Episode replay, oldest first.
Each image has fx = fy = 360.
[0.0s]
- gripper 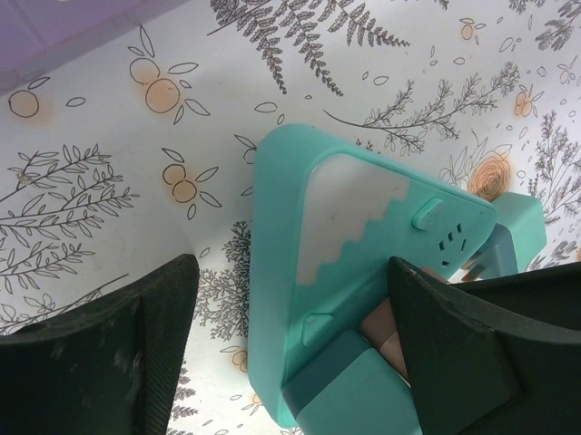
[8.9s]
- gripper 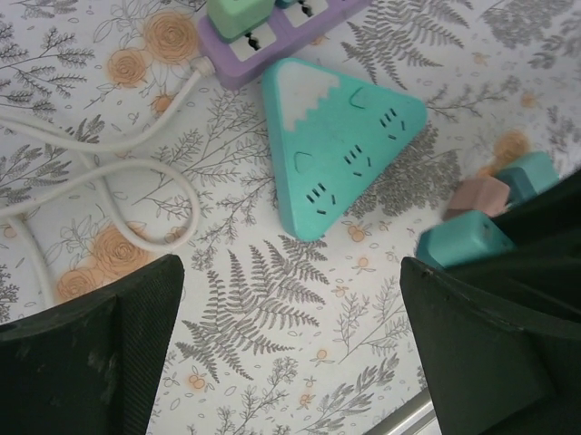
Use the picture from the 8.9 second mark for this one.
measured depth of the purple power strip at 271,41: 10.4 in
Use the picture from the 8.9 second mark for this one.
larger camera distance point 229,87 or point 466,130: point 466,130
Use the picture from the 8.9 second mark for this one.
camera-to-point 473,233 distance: 8.1 in
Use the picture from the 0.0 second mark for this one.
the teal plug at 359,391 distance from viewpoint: 5.1 in
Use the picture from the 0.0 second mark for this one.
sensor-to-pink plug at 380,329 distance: 5.5 in
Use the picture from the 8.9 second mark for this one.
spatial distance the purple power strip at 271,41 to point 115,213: 6.9 in
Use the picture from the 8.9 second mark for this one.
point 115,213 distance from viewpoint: 10.7 in
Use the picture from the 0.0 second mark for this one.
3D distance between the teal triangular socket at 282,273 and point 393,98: 4.2 in
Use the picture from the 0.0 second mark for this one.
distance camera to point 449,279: 9.2 in
